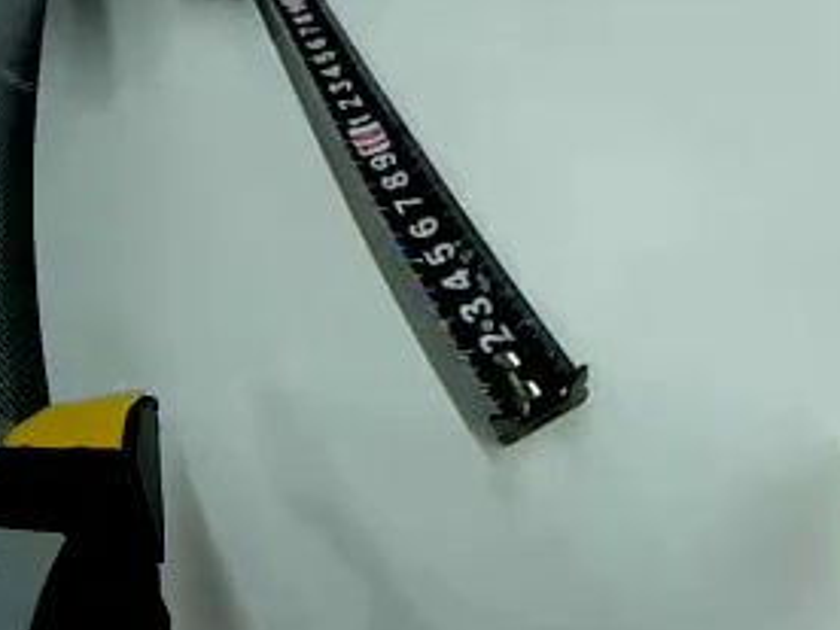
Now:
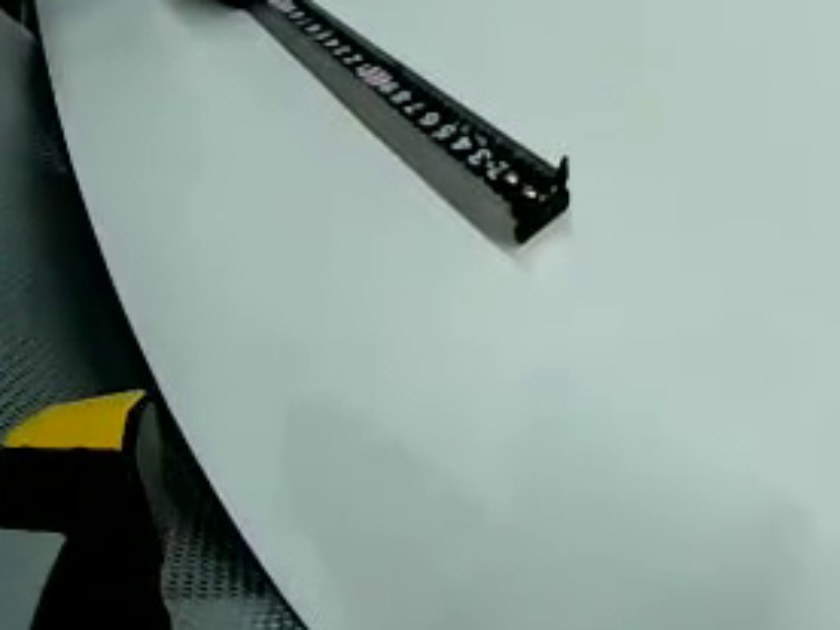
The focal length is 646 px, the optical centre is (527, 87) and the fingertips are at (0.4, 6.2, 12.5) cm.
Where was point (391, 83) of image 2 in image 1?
[353, 98]
